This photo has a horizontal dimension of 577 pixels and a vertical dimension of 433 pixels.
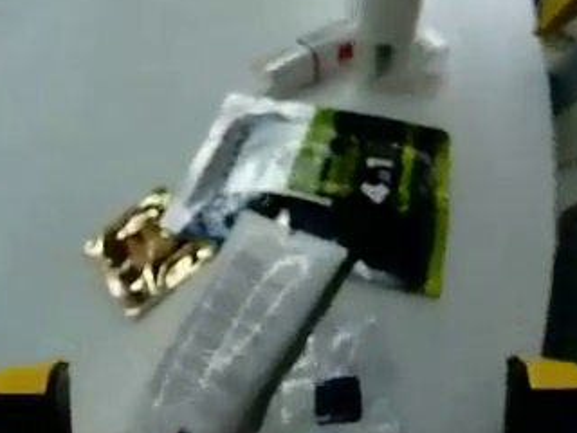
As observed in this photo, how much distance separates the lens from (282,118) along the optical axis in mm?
252

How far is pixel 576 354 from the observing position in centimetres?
16.3

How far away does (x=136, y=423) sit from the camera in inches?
5.29

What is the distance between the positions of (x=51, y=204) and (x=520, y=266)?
0.992 feet

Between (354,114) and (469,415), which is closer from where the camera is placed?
(469,415)

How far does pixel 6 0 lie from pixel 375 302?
760 mm

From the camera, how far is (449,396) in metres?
0.16

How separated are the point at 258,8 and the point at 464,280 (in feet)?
1.03

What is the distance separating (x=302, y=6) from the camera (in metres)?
0.34

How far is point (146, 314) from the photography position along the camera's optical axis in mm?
188

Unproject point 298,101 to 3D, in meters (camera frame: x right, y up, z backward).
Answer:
(0.007, 0.081, -0.262)

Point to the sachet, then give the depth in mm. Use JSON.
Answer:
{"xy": [356, 190], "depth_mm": 219}

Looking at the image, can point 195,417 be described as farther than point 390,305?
No

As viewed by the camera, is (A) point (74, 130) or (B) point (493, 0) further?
(B) point (493, 0)

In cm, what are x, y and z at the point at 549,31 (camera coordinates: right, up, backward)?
(16.3, 11.1, -17.5)

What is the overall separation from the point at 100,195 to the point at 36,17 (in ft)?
1.28

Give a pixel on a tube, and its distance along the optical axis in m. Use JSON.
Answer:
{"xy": [220, 361], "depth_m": 0.153}

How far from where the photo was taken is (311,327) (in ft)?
0.60

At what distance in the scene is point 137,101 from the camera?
0.28m
